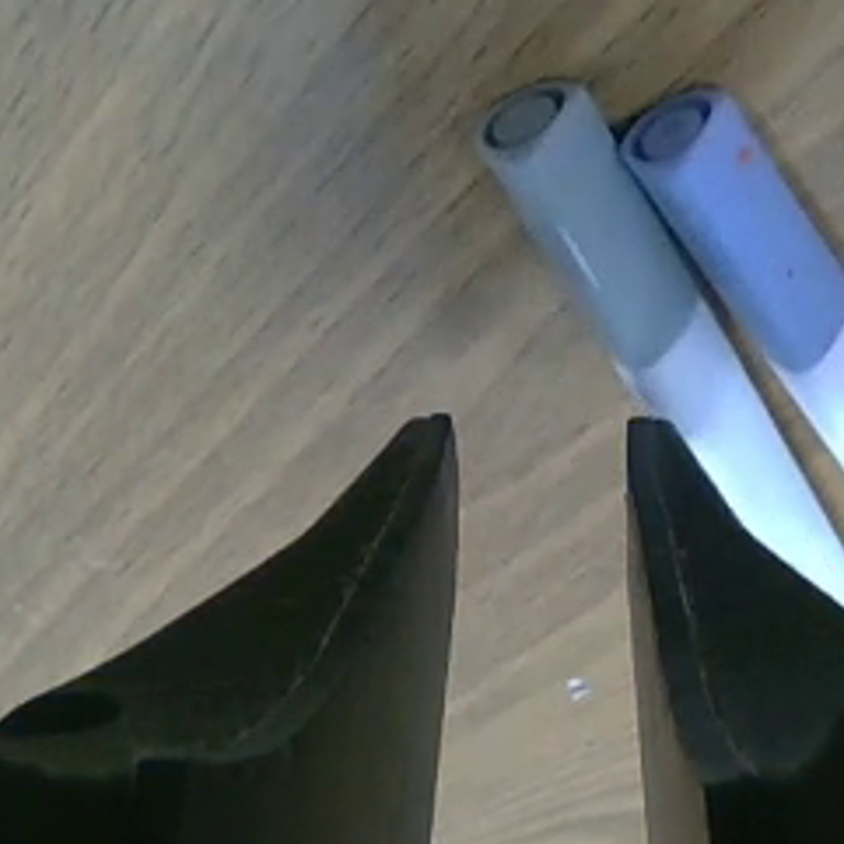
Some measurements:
Width-wise, the grey cap near (x=551, y=148) comes in at 1.1 cm.
The real width of the blue cap near (x=698, y=152) is roughly 1.2 cm.
The longest measurement of the grey cap near (x=551, y=148) is around 3.1 cm.
Measured along its longest side, the blue cap near (x=698, y=152) is about 3.2 cm.
